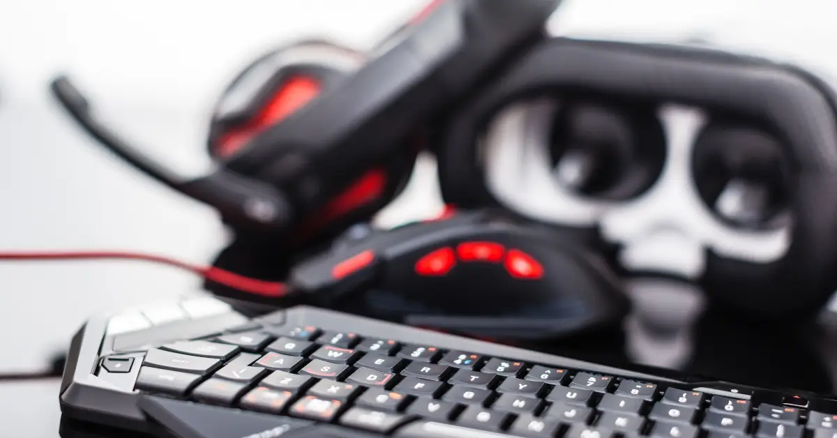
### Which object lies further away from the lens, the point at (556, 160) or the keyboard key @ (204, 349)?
the point at (556, 160)

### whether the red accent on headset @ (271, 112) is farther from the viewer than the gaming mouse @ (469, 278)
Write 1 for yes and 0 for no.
1

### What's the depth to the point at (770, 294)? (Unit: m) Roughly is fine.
0.40 m

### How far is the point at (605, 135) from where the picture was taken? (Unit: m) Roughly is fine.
0.43 m

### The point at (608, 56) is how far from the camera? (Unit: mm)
408 mm

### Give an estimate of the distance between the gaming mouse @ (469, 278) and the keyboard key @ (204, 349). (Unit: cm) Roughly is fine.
12 cm

